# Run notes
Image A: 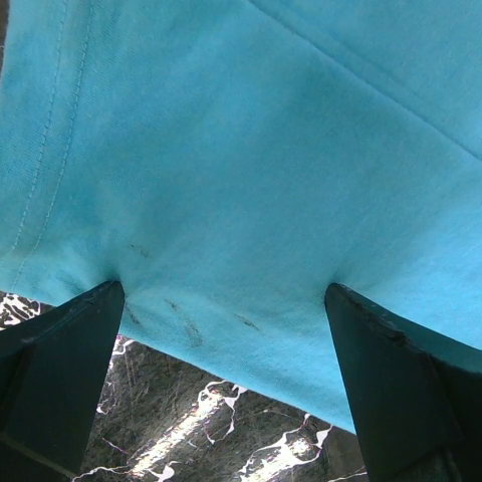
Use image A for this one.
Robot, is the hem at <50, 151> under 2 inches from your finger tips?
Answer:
No
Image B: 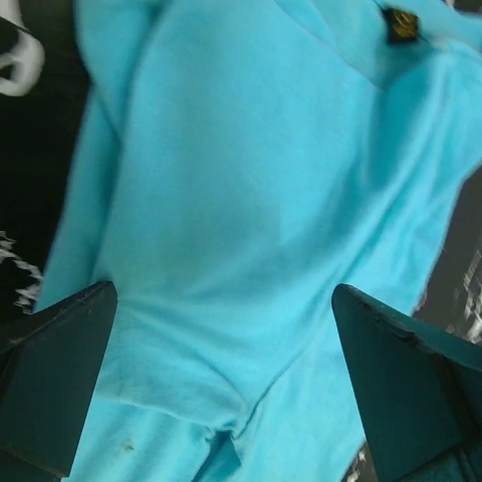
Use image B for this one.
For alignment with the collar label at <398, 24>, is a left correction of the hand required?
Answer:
No
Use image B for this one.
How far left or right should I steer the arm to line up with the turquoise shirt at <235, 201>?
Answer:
It's 0.2 inches to the right.
